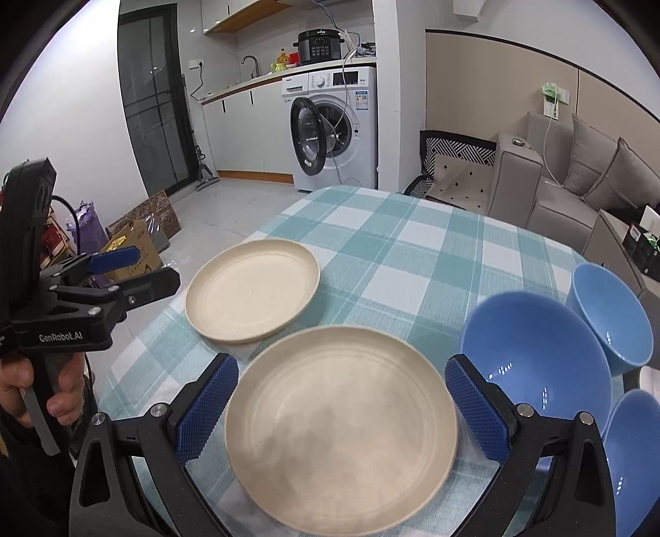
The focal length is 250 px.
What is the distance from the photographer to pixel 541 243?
1.322 feet

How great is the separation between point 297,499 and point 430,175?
6.361 feet

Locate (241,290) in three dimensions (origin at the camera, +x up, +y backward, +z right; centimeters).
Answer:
(-0.6, -34.7, -14.5)

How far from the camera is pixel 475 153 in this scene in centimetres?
137.1

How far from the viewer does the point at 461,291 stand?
32.6 cm

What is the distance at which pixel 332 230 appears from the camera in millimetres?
456

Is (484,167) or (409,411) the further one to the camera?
(484,167)

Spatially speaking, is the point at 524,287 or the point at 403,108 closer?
the point at 524,287

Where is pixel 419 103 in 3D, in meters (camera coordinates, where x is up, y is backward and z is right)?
(1.147, -1.230, 0.484)

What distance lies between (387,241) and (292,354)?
0.257m

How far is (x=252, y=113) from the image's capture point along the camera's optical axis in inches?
60.93

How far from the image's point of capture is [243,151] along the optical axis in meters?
1.868

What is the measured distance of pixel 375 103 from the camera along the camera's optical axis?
3.554ft

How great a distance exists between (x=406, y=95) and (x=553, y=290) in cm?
126.4

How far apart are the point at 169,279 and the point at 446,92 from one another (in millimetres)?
1852

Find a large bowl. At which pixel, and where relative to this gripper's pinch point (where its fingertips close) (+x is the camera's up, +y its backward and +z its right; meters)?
(536, 364), offset (-0.046, -0.071, 0.205)

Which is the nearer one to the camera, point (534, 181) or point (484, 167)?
point (534, 181)

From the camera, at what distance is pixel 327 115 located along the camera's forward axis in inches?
47.53
